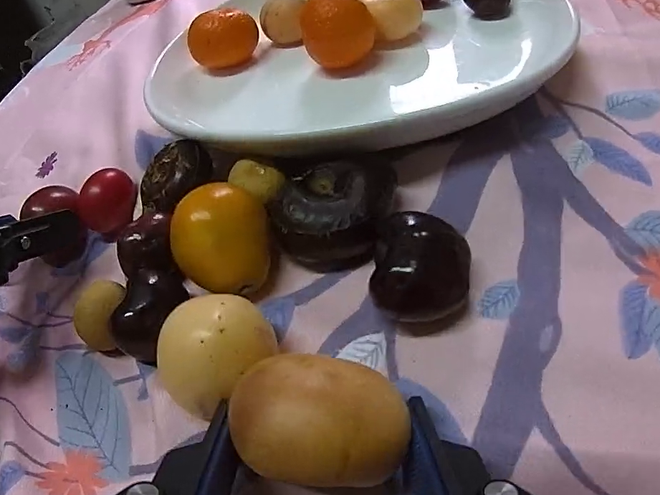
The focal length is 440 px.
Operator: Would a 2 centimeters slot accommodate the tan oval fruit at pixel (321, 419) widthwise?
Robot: no
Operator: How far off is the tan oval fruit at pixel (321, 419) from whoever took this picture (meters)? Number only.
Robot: 0.094
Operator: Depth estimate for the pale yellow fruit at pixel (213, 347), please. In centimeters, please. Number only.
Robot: 11.9
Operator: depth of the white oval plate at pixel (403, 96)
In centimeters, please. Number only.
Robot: 19.9
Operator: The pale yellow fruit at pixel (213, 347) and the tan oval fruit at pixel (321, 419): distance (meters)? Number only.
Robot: 0.041
